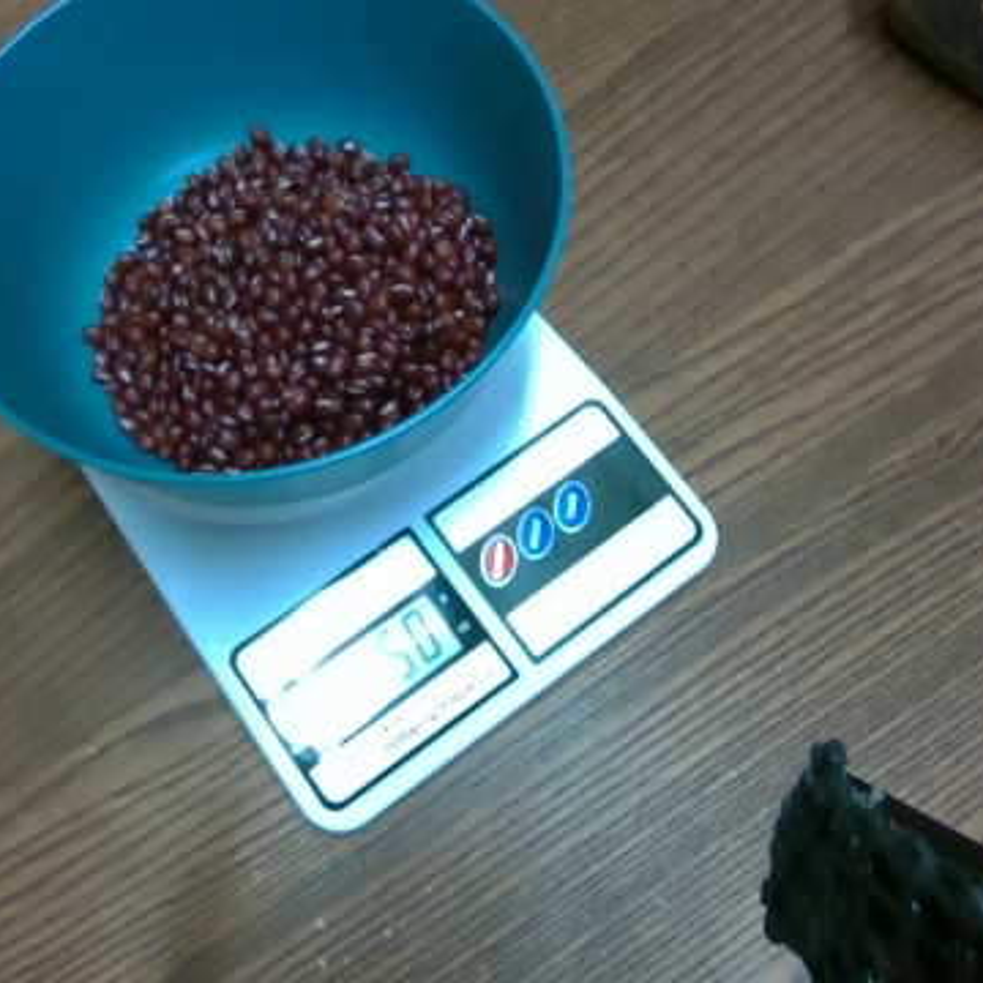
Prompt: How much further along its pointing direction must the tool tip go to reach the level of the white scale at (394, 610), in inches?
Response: Something like 6.1 in.

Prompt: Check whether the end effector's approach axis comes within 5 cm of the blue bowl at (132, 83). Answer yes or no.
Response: No.

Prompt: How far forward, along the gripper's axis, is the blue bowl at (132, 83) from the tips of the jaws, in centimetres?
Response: It's 23.2 cm.

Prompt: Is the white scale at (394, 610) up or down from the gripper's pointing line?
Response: You'd move down.

